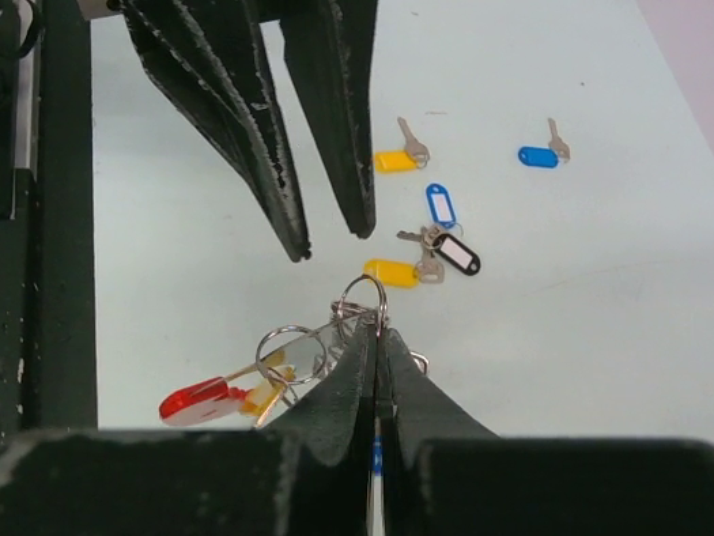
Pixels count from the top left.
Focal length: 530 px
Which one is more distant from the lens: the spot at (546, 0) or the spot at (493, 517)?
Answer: Between the spot at (546, 0) and the spot at (493, 517), the more distant from the lens is the spot at (546, 0).
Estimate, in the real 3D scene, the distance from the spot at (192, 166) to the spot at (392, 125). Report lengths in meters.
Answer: The spot at (192, 166) and the spot at (392, 125) sit about 0.192 m from each other.
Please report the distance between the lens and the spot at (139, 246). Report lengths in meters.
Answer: Measured from the camera, the spot at (139, 246) is 0.398 m away.
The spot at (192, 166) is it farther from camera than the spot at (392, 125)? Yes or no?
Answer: no
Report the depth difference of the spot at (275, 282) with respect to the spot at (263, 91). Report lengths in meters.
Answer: The extra depth of the spot at (275, 282) over the spot at (263, 91) is 0.288 m.
